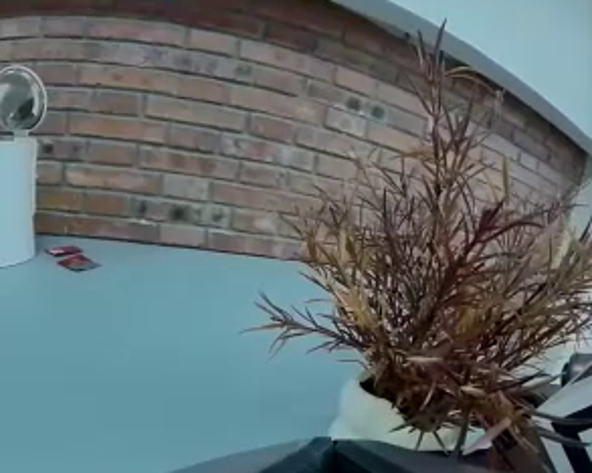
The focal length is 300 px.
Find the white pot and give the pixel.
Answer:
[372, 413]

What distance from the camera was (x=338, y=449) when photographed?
0.282 ft

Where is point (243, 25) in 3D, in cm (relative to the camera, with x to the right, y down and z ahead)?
(-12.9, -50.2, 67.4)

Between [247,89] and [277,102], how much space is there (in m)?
0.076

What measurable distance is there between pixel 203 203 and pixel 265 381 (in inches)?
20.89

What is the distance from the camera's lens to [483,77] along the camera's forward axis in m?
0.807

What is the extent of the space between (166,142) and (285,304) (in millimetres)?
474

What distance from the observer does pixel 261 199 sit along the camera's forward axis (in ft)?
2.504

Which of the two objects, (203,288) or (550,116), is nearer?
(203,288)

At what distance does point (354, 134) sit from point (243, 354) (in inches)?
25.29

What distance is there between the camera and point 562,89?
76.6cm

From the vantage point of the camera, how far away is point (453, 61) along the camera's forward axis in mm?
783

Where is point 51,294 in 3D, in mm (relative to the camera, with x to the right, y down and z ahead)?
(-357, 69, 380)

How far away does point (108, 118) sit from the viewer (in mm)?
649

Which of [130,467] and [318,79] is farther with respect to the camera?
[318,79]

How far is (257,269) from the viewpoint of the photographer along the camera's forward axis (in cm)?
67.1

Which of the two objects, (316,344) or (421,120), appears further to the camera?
(421,120)

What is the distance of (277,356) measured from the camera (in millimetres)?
344
